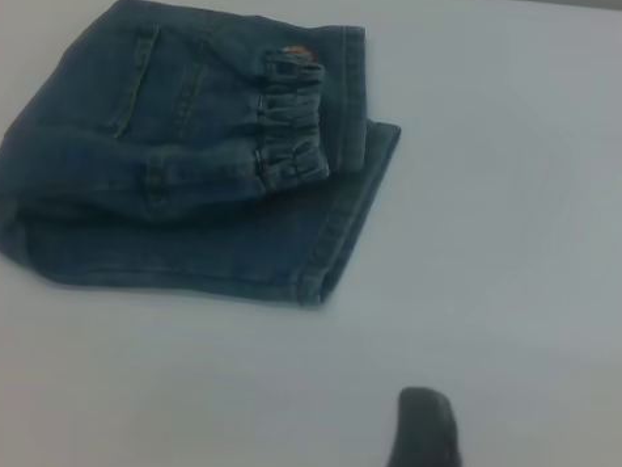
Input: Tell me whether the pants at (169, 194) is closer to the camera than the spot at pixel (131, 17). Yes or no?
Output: yes
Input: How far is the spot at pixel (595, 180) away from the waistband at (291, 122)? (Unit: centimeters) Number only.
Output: 22.9
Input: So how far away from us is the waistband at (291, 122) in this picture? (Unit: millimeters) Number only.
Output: 554
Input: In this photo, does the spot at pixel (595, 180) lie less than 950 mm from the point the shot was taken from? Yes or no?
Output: yes
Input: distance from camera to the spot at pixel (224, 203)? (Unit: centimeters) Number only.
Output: 53.5
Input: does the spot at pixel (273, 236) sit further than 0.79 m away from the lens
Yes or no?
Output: no
